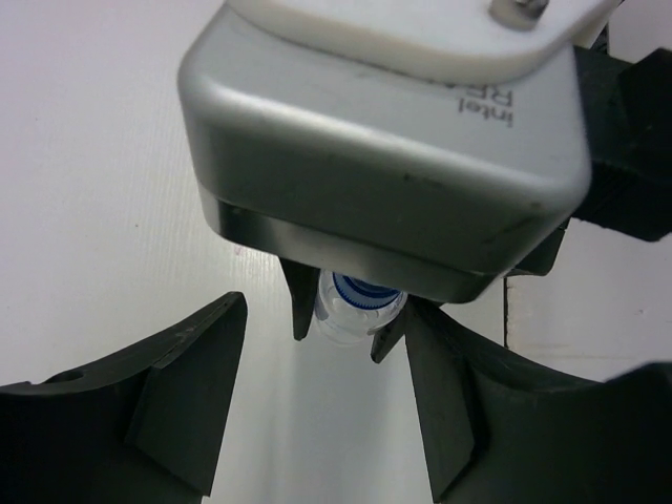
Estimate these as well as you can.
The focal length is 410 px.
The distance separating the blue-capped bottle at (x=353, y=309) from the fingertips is 2.1 cm.
